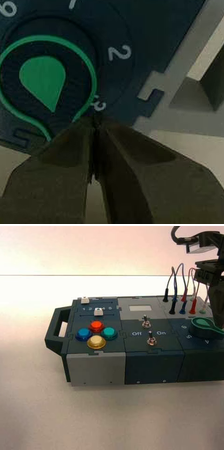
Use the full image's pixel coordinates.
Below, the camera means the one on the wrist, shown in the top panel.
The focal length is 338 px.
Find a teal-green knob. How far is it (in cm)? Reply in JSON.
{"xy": [44, 82], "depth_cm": 13.1}
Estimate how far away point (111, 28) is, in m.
0.141
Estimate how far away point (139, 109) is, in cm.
16.0
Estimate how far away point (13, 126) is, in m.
0.170
